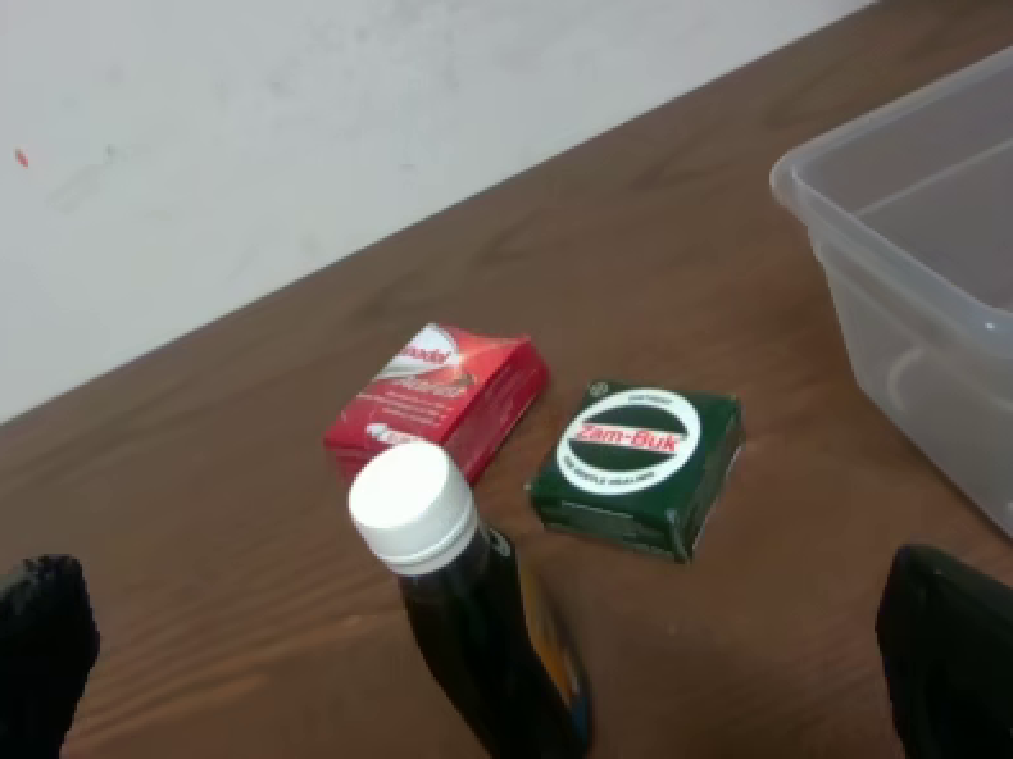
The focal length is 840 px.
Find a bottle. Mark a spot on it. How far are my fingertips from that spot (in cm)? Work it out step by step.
Where the fingertips would meet: pixel (456, 593), depth ≈ 9.5 cm
Bottle: pixel (501, 660), depth ≈ 22.4 cm
Forward = object depth - fingertip depth = 22.4 - 9.5 = 12.9 cm
Right of the fingertips ≈ 1.1 cm
Down from the fingertips ≈ 6.4 cm
Distance = sqrt(forward^2 + right^2 + down^2) = sqrt(12.9^2 + 1.1^2 + 6.4^2) = 14.4 cm
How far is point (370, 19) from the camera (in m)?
0.577
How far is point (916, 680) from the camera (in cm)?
8.8
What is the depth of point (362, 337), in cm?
53.4
